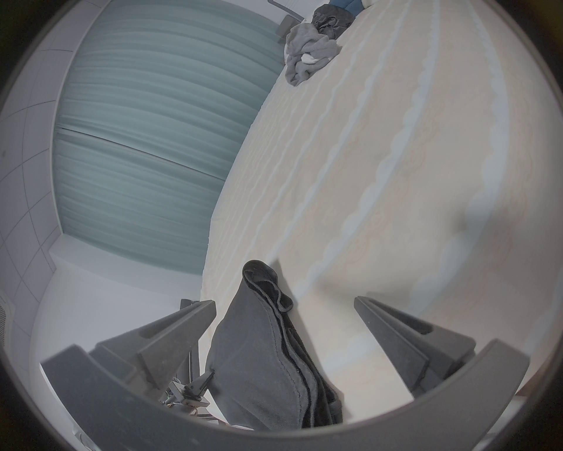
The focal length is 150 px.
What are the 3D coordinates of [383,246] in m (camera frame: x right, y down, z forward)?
(0.072, 0.014, 0.095)

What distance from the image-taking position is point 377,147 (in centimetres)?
11.5

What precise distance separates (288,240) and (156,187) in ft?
5.994

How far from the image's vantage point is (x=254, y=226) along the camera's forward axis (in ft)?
1.038

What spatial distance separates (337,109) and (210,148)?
58.82 inches

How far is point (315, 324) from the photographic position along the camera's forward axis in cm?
12.2

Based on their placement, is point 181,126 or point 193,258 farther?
point 193,258

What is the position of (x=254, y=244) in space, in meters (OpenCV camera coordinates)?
(-0.051, 0.035, 0.288)

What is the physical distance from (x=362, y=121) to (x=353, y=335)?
20.5 cm

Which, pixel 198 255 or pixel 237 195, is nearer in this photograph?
pixel 237 195

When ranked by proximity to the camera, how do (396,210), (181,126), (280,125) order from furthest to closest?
(181,126), (280,125), (396,210)

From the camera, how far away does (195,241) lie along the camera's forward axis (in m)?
1.881

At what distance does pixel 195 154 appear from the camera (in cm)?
130.0

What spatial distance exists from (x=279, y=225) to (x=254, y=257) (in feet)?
0.292

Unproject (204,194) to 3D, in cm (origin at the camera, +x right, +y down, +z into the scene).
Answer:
(-85.0, -35.2, 156.8)

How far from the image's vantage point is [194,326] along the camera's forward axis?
6.5 centimetres

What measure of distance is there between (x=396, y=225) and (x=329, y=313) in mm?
87

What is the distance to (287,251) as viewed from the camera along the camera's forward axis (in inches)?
7.52

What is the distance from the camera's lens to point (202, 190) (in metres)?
1.537

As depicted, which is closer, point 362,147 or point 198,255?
point 362,147

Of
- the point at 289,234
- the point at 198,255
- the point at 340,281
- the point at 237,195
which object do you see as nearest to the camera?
the point at 340,281

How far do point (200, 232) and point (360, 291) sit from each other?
6.716ft

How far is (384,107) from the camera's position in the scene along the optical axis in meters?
0.113
